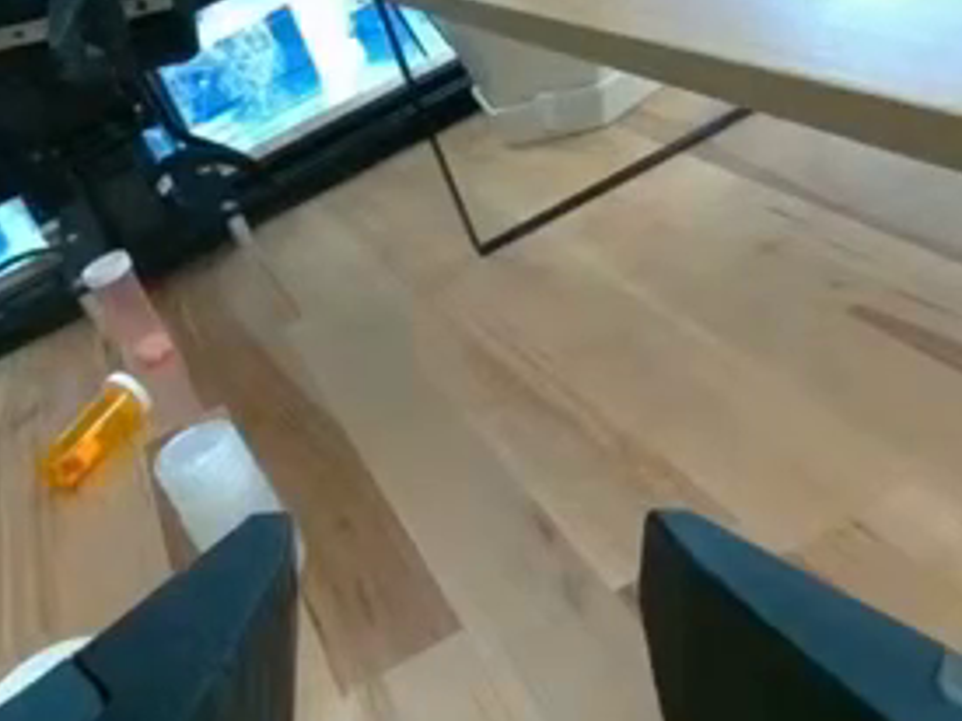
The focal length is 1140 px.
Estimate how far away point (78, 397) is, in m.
0.625
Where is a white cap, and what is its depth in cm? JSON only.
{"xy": [113, 267], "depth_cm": 60.9}
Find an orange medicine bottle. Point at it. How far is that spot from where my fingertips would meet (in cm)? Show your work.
Where the fingertips would meet: at (489, 553), depth ≈ 10.9 cm
Orange medicine bottle: at (113, 425), depth ≈ 55.3 cm
Forward = object depth - fingertip depth = 55.3 - 10.9 = 44.4 cm
Right of the fingertips ≈ -14.0 cm
Down from the fingertips ≈ 1.3 cm
Total distance = √(forward² + right² + down²) = √(44.4² + (-14.0)² + 1.3²) = 46.6 cm
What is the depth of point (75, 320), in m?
0.733
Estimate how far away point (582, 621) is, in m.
0.338
